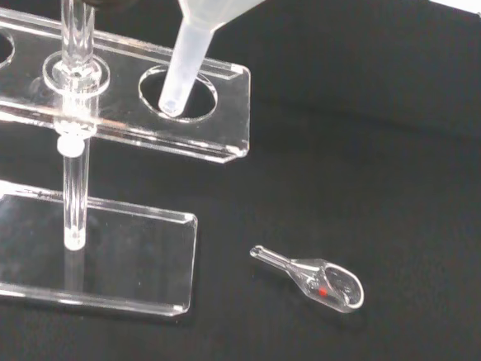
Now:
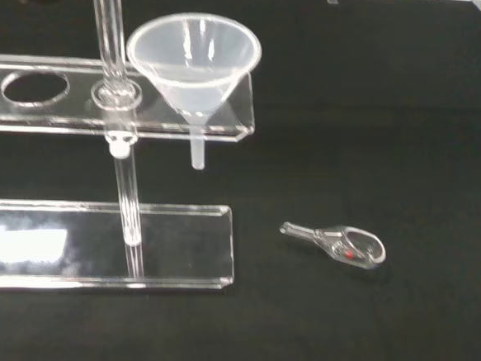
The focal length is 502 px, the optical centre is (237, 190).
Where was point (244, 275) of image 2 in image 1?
[202, 303]
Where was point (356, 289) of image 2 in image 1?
[327, 335]
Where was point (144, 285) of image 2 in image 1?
[81, 302]
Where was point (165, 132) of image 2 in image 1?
[133, 137]
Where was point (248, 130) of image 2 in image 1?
[241, 153]
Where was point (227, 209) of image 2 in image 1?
[192, 217]
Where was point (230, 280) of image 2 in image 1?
[185, 309]
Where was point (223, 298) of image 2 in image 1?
[173, 329]
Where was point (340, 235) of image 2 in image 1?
[317, 269]
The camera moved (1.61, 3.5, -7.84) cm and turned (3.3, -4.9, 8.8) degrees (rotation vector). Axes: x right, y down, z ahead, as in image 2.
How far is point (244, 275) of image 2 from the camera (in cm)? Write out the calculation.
In image 1: (202, 303)
Lens distortion: small
Without the rotation = (202, 303) rotated by (-3.3, 4.9, -8.8) degrees = (265, 334)
Parallax in y = 334 − 275 = 59 px
Pixels from centre = 334 − 190 = 144 px
Depth = (focal length × move down − pixels from centre × move ahead) ÷ parallax = (502 × 3.5 − 144 × (-7.84)) ÷ 59 = (1757 − (-1128.96)) ÷ 59 = 2885.96 ÷ 59 = 48.9 cm
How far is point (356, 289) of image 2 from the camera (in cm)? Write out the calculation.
In image 1: (327, 335)
Lens distortion: small
Without the rotation = (327, 335) rotated by (-3.3, 4.9, -8.8) degrees = (398, 351)
Parallax in y = 351 − 289 = 62 px
Pixels from centre = 351 − 190 = 161 px
Depth = (focal length × move down − pixels from centre × move ahead) ÷ parallax = (502 × 3.5 − 161 × (-7.84)) ÷ 62 = (1757 − (-1262.24)) ÷ 62 = 3019.24 ÷ 62 = 48.7 cm
